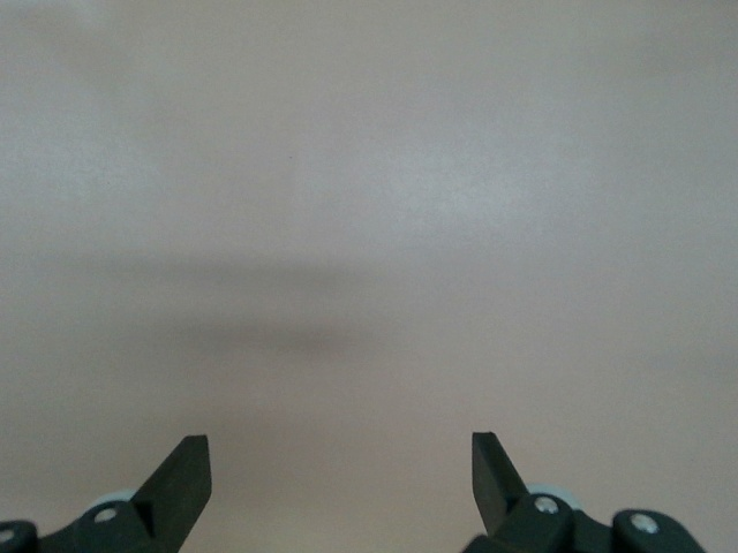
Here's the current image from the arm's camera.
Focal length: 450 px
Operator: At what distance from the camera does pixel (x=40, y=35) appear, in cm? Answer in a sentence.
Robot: The range from the camera to pixel (x=40, y=35) is 56.8cm.
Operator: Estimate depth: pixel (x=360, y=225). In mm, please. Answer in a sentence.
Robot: The camera is separated from pixel (x=360, y=225) by 592mm.
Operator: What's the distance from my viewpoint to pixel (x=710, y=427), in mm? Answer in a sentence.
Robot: In this image, the depth of pixel (x=710, y=427) is roughly 619mm.
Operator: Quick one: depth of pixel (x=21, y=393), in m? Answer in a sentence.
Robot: From the viewpoint of this photo, pixel (x=21, y=393) is 0.631m away.
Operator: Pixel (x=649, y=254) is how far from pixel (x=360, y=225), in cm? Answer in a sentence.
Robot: The Euclidean distance from pixel (x=360, y=225) to pixel (x=649, y=254) measures 38.7cm.
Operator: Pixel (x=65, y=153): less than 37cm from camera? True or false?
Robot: False.
